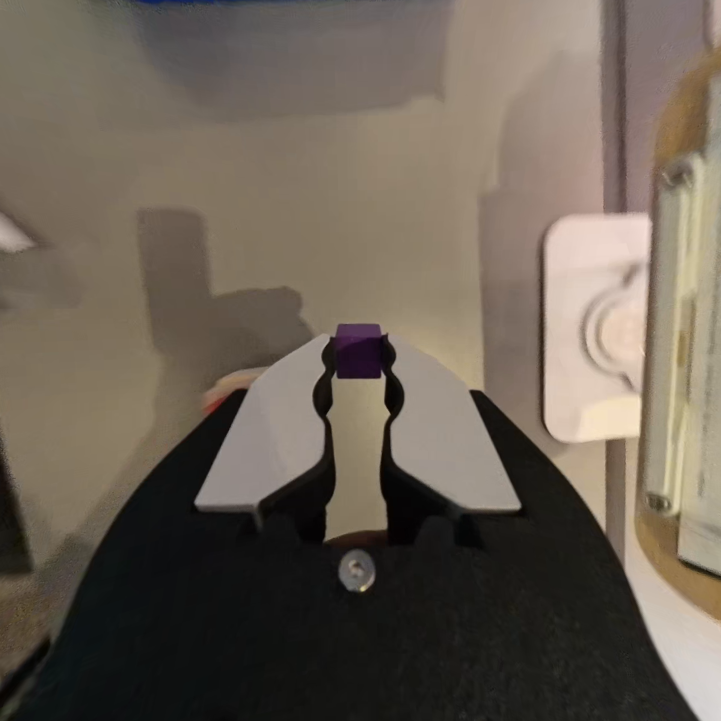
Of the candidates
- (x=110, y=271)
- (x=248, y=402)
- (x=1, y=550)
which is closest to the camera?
(x=248, y=402)

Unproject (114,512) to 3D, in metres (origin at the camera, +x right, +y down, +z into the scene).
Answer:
(-0.224, 0.138, 0.276)

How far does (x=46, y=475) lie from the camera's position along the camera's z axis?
0.266 meters

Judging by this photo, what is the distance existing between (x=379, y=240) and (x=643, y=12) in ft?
1.101

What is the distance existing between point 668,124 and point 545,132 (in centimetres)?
13.5

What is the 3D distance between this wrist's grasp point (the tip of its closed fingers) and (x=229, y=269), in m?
0.183

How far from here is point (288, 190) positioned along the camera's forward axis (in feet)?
0.873

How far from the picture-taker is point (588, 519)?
6.0cm

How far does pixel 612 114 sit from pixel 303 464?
0.435 metres

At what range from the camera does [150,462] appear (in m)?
0.276

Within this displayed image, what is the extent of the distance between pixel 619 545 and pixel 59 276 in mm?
628

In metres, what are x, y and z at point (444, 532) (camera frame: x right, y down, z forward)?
(0.016, 0.033, 0.058)

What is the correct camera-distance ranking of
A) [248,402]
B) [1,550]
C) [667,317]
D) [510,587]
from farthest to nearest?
[1,550]
[667,317]
[248,402]
[510,587]

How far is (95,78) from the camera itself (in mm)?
238

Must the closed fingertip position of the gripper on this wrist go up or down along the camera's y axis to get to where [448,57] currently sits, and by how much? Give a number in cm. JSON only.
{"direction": "up", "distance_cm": 26.2}

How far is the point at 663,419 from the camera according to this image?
7.19 inches

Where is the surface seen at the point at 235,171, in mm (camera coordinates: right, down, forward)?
(-107, -162, 259)

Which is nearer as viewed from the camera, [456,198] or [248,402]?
[248,402]

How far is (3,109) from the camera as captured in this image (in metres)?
0.232

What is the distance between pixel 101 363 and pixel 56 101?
0.206 metres

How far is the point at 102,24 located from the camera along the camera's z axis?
23.4cm

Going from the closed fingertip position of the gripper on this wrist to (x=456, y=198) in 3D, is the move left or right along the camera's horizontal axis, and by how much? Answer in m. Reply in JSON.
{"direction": "right", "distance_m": 0.092}

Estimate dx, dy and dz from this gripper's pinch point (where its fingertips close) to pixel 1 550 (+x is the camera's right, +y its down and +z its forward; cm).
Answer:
(-43.6, 24.1, 22.5)

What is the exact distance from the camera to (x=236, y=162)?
25.8 centimetres

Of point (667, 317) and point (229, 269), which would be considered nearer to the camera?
point (667, 317)

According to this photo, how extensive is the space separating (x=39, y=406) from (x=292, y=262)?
0.249 metres

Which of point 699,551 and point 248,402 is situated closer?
point 248,402
